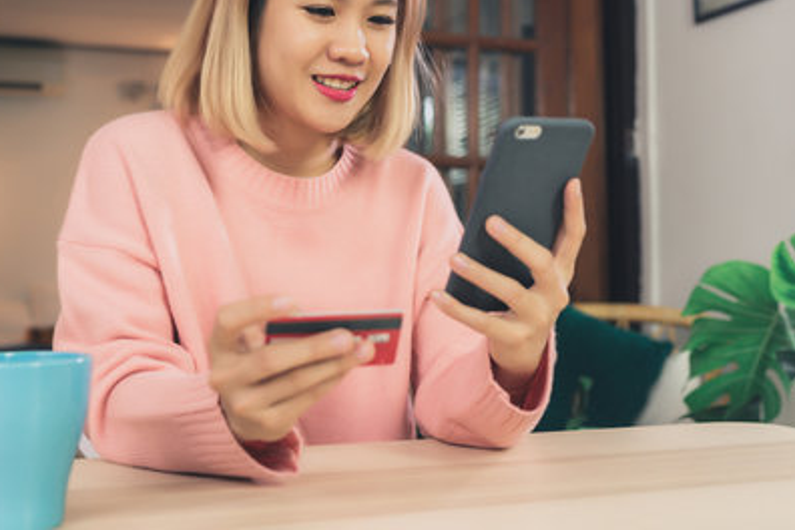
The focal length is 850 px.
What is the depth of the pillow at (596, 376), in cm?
182.4
